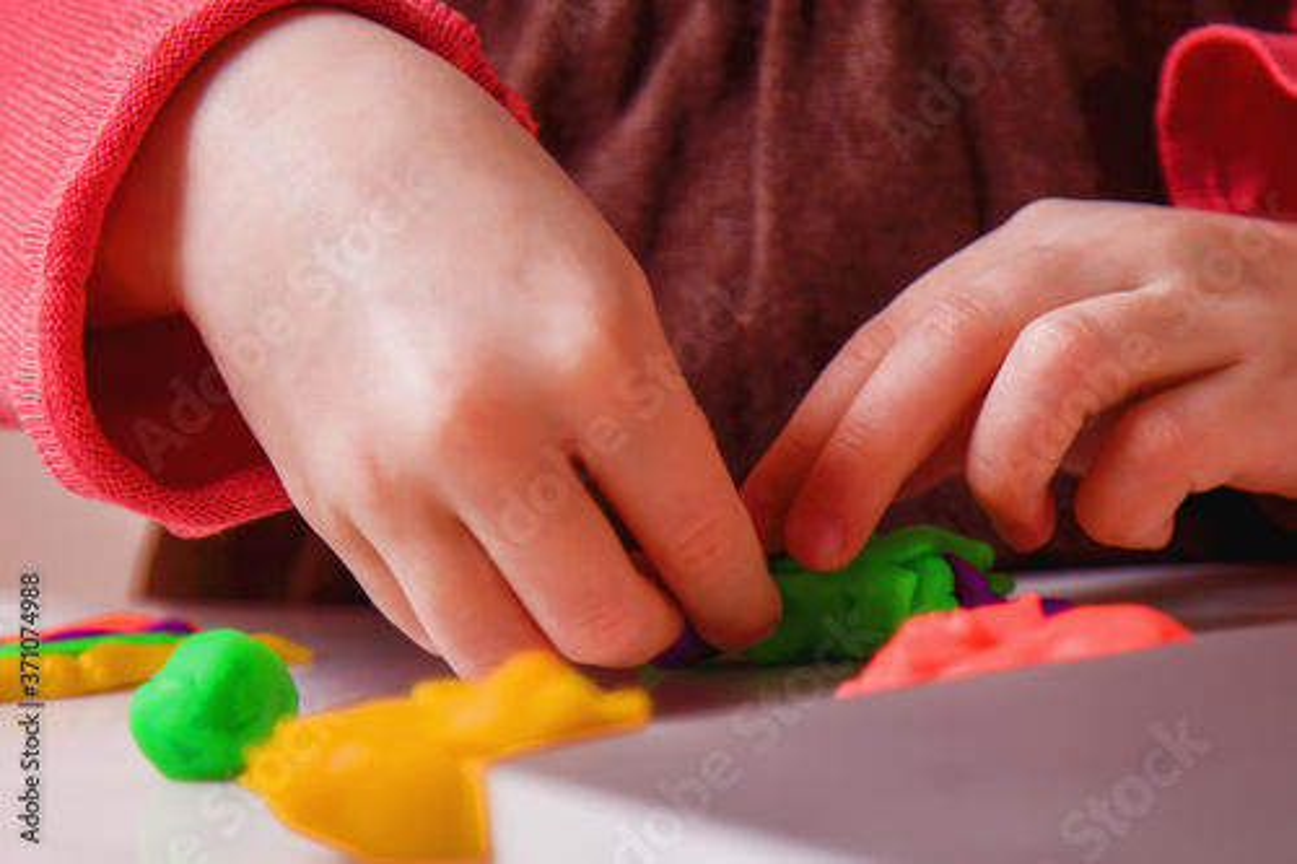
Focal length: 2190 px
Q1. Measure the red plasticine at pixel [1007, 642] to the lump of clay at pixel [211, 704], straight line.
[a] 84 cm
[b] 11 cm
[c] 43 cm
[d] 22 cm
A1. b

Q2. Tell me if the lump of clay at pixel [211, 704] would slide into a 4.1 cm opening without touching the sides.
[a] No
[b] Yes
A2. b

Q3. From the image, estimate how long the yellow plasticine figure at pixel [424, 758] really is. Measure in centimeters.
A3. 5 cm.

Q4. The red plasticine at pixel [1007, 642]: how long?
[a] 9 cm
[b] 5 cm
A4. b

